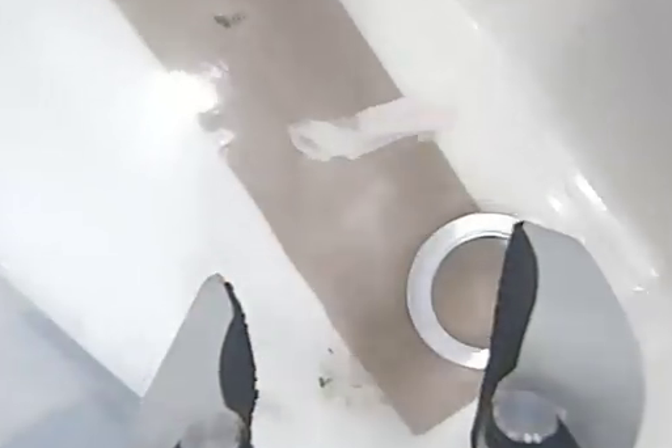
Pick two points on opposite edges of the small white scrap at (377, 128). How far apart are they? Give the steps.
True size ≈ 4.9 cm
Edges: (296, 148), (446, 112)
Apparent size = √((446 - 296)² + (148 - 112)²) = 154 px
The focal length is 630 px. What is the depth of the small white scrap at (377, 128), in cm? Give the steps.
Depth = focal length × true size / apparent size = 630 × 4.9 / 154 = 20.0 cm
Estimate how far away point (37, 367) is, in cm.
20.4
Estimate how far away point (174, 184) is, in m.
0.20
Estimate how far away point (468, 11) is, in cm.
19.7
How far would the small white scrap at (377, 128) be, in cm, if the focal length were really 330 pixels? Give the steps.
Depth = focal length × true size / apparent size = 330 × 4.9 / 154 = 10.5 cm
